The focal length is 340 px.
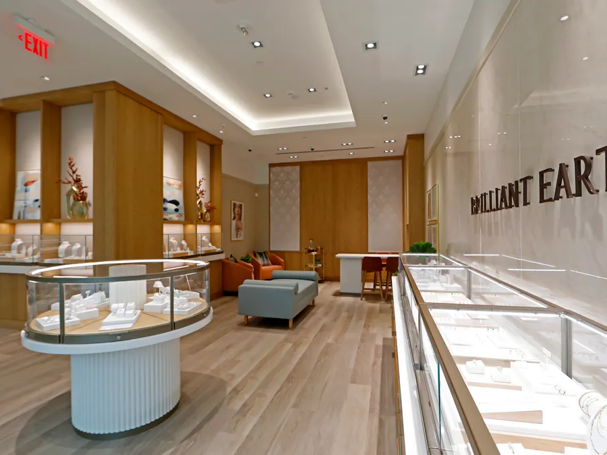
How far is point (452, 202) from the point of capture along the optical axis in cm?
421

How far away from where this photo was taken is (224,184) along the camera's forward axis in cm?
915

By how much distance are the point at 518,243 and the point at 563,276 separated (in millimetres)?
543

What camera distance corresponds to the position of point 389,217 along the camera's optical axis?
10073mm

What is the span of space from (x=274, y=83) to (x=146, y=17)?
2283 mm

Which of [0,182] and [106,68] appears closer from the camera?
[106,68]

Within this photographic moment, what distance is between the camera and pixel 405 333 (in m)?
2.05

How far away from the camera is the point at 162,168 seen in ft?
19.7

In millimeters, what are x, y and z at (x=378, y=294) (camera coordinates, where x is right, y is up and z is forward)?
(1794, -1596, 8206)

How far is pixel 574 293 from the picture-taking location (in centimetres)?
149

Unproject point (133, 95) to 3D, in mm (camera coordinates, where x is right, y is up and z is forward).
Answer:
(-2590, 2017, 5200)

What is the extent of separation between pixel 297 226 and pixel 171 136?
16.8 ft

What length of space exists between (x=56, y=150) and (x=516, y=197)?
6235 millimetres

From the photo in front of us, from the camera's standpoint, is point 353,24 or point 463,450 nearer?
point 463,450

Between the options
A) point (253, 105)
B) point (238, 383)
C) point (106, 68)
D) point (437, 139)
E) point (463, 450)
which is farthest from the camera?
point (253, 105)

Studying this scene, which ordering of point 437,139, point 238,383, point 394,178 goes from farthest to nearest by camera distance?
point 394,178 → point 437,139 → point 238,383

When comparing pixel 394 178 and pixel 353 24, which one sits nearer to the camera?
pixel 353 24

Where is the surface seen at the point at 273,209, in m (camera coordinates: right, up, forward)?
(-0.98, 0.57, 11.11)

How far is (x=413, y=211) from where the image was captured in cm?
750

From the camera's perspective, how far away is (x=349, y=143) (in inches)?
339

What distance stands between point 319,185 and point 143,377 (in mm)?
8687

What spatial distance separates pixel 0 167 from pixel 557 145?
7222mm

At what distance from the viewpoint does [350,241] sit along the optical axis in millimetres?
10421
